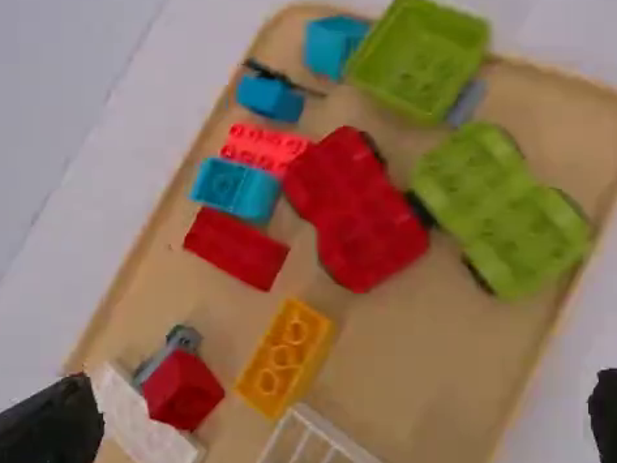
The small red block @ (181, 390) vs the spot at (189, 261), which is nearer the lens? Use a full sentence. Comparing how far the small red block @ (181, 390) and the spot at (189, 261) are from the camera, the nearer is the small red block @ (181, 390).
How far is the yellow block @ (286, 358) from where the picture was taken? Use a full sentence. In this image, the depth of the yellow block @ (286, 358) is roughly 0.30 metres.
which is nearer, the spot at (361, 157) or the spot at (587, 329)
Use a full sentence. Of the spot at (361, 157) and the spot at (587, 329), the lower depth value goes to the spot at (587, 329).
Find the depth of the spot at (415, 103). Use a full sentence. The depth of the spot at (415, 103) is 0.29 metres.
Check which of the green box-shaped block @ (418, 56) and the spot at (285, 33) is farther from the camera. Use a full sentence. For the green box-shaped block @ (418, 56) versus the spot at (285, 33), the deeper object is the spot at (285, 33).
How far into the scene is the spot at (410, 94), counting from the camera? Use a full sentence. Seen from the camera, the spot at (410, 94) lies at a depth of 0.29 metres.
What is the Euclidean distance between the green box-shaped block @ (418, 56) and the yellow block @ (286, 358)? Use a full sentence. The actual distance between the green box-shaped block @ (418, 56) and the yellow block @ (286, 358) is close to 0.19 metres.
